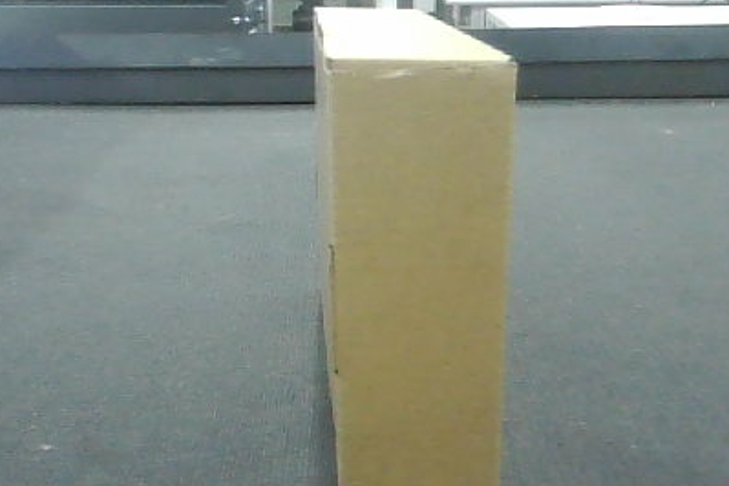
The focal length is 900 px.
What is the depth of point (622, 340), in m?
0.452
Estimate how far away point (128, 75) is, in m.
1.047
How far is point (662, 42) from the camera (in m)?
1.003
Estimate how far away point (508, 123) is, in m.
0.259
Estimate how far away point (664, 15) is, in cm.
293.8
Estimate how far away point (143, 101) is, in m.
1.059
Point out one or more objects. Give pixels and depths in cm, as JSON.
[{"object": "brown cardboard box", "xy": [417, 105], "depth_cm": 25.6}, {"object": "black metal frame post", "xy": [242, 10], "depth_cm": 177.4}, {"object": "dark grey conveyor belt", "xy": [37, 426], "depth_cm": 38.9}]
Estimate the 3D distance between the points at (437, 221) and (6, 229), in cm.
47.8
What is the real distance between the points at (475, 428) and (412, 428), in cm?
2.1
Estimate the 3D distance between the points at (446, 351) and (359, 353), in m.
0.028
